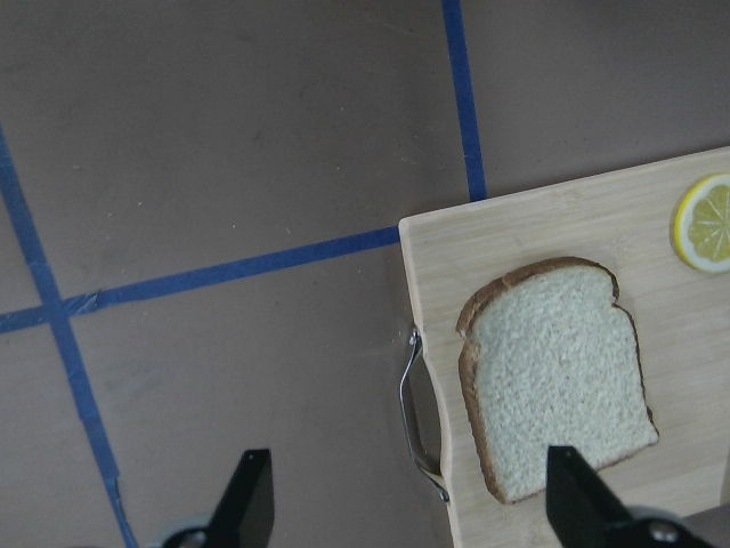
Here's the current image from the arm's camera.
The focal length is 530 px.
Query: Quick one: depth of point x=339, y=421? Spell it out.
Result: Thirty-two centimetres
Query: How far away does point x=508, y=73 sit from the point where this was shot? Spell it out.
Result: Twenty-nine centimetres
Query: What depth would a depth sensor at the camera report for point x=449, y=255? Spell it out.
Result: Twenty-nine centimetres
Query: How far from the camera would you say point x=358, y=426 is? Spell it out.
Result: Thirty-two centimetres
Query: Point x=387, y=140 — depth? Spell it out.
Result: Twenty-eight centimetres
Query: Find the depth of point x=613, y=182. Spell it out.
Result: Thirty centimetres
